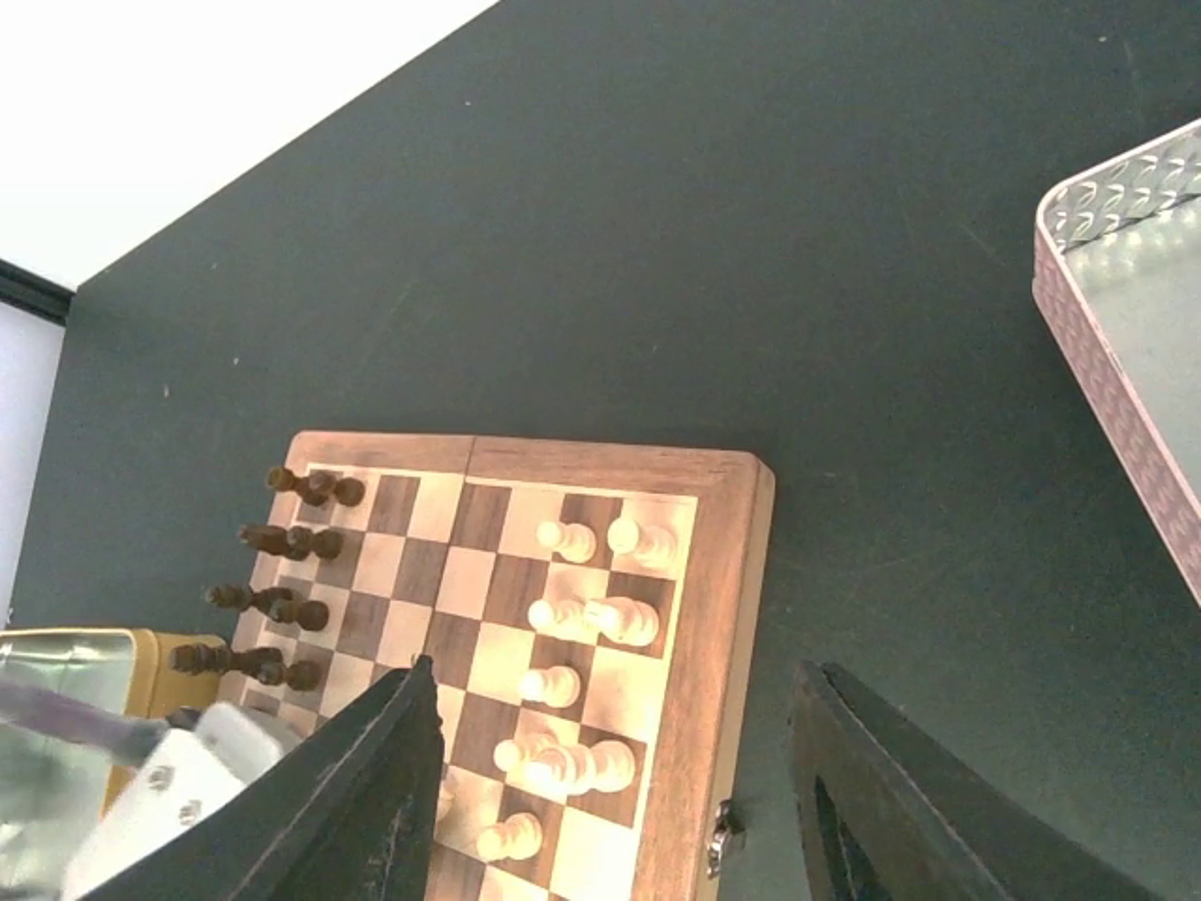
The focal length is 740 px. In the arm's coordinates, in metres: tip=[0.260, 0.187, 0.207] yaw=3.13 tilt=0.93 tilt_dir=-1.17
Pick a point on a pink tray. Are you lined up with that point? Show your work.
Pink tray: at (1119, 226)
Going straight down, the gripper lands at: (881, 726)
Offset right in the picture ~ 0.106 m
Offset up in the picture ~ 0.166 m
Picture right, in the arm's axes = (cos(yaw), sin(yaw)) = (cos(3.13), sin(3.13)) = (-1.000, 0.012)
Picture up, in the arm's axes = (-sin(yaw), cos(yaw)) = (-0.012, -1.000)
Move = offset right * picture right + offset up * picture up = 0.106 * (-1.000, 0.012) + 0.166 * (-0.012, -1.000) = (-0.108, -0.165) m
Target = tip + move = (0.260, 0.187) + (-0.108, -0.165) = (0.152, 0.022) m
Length of the move = sqrt((-0.108)**2 + (-0.165)**2) = 0.197 m
Lined up (within 0.02 m)? 0.197 >= 0.02, so no
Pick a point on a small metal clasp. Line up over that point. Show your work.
Small metal clasp: at (727, 839)
Going straight down, the gripper lands at: (881, 726)
Offset right in the picture ~ -0.055 m
Offset up in the picture ~ -0.038 m
Picture right, in the arm's axes = (cos(yaw), sin(yaw)) = (cos(3.13), sin(3.13)) = (-1.000, 0.012)
Picture up, in the arm's axes = (-sin(yaw), cos(yaw)) = (-0.012, -1.000)
Move = offset right * picture right + offset up * picture up = -0.055 * (-1.000, 0.012) + (-0.038) * (-0.012, -1.000) = (0.055, 0.037) m
Target = tip + move = (0.260, 0.187) + (0.055, 0.037) = (0.315, 0.224) m
Length of the move = sqrt(0.055**2 + 0.037**2) = 0.066 m
Lined up already (within 0.02 m)? 0.066 >= 0.02, so no
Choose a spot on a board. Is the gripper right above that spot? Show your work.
Board: at (440, 571)
Going straight down, the gripper lands at: (881, 726)
Offset right in the picture ~ -0.185 m
Offset up in the picture ~ 0.070 m
Picture right, in the arm's axes = (cos(yaw), sin(yaw)) = (cos(3.13), sin(3.13)) = (-1.000, 0.012)
Picture up, in the arm's axes = (-sin(yaw), cos(yaw)) = (-0.012, -1.000)
Move = offset right * picture right + offset up * picture up = -0.185 * (-1.000, 0.012) + 0.070 * (-0.012, -1.000) = (0.184, -0.072) m
Target = tip + move = (0.260, 0.187) + (0.184, -0.072) = (0.444, 0.115) m
Length of the move = sqrt(0.184**2 + (-0.072)**2) = 0.198 m
Lined up (within 0.02 m)? 0.198 >= 0.02, so no
